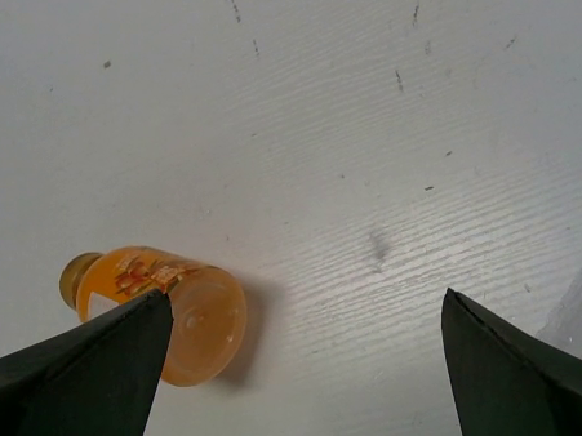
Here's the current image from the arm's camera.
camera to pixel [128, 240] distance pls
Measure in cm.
35.1 cm
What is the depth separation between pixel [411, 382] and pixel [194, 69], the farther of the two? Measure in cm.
10.9 cm
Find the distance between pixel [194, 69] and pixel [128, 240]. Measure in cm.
12.7 cm
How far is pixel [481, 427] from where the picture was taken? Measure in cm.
10.7 cm
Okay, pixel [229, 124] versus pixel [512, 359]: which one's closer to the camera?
pixel [512, 359]
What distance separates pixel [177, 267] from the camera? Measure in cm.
25.4 cm
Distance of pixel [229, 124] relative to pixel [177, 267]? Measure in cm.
12.2 cm
